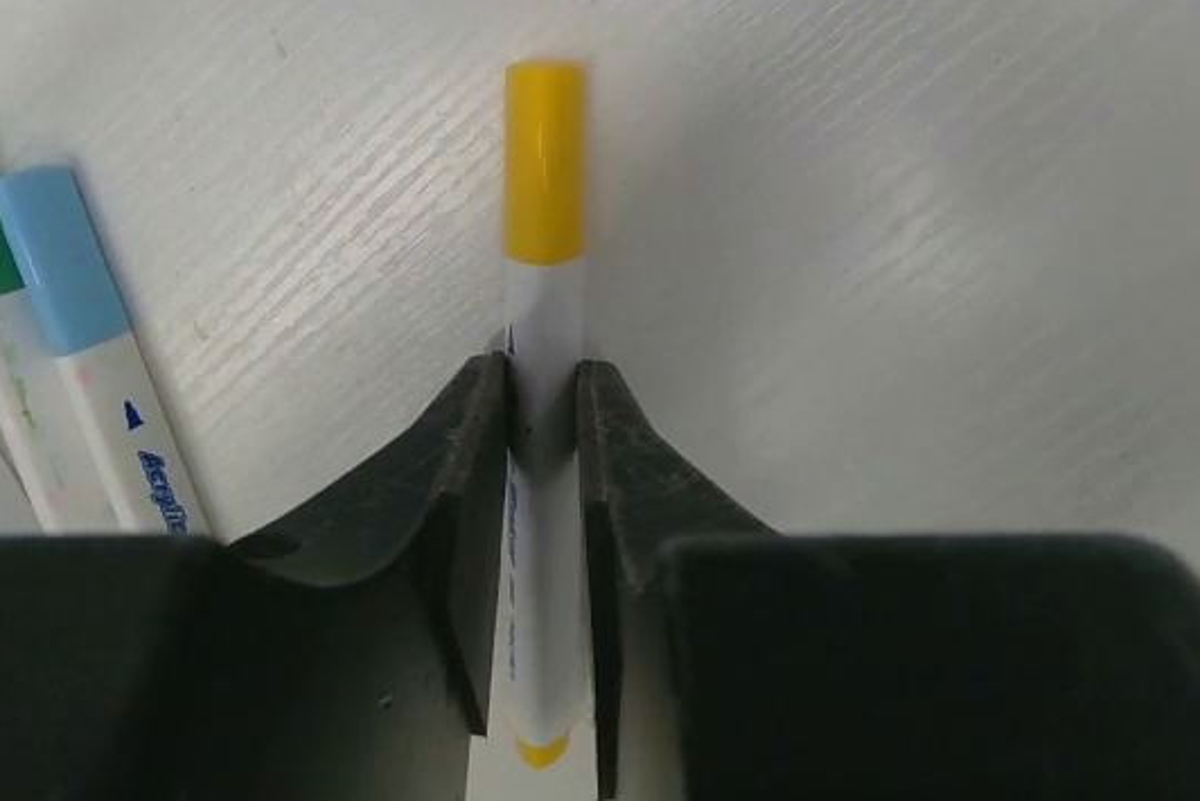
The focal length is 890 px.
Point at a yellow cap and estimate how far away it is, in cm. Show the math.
Position in the image: (540, 222)
Opposite edges: (545, 64), (545, 265)
Size in the image = 265 - 64 = 201 px
Physical size ≈ 3.0 cm
Distance = focal length · physical size / size in the image = 890 · 3.0 / 201 = 13.3 cm
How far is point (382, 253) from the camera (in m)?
0.146
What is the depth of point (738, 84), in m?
0.138
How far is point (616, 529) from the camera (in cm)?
7.7
